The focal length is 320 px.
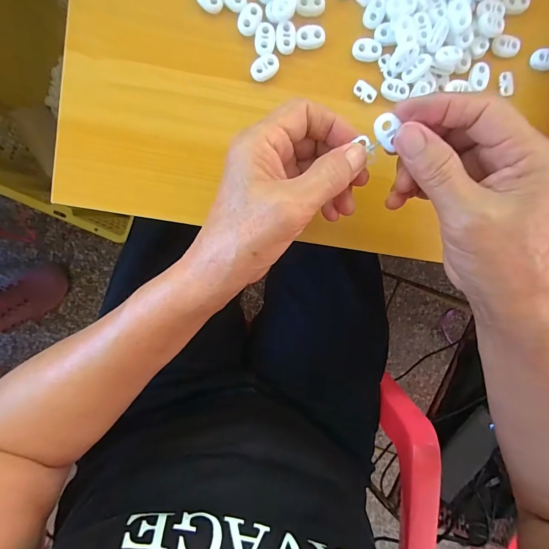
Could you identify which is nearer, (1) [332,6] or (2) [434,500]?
(1) [332,6]

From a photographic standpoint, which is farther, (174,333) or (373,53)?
(373,53)

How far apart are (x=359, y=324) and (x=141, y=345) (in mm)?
295

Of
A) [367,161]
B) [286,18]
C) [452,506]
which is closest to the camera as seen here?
[367,161]

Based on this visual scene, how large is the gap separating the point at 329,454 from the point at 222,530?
0.188 meters

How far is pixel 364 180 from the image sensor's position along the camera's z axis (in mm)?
209

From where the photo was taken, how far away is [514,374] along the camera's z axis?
0.221 meters

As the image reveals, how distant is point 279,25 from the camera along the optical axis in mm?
241

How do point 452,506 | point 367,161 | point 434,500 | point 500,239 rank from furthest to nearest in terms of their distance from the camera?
point 452,506 → point 434,500 → point 367,161 → point 500,239

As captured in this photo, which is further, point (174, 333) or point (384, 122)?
point (174, 333)

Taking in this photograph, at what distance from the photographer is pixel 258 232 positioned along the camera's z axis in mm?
175

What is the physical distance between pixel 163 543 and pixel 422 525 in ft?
0.962

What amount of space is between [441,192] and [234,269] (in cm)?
12.3

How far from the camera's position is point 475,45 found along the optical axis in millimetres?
252

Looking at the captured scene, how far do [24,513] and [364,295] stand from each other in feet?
1.236

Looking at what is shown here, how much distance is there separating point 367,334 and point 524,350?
0.774 feet

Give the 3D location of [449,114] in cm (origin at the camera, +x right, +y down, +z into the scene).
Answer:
(9.6, -8.7, 17.6)

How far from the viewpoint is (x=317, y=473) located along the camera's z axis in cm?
32.5

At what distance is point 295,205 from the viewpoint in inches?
6.78

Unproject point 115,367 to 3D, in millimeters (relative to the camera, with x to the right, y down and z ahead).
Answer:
(-104, 61, 212)

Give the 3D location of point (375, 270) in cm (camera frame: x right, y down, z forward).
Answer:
(13.7, -0.6, 43.6)

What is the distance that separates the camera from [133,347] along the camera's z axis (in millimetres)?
208

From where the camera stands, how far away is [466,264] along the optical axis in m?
0.187
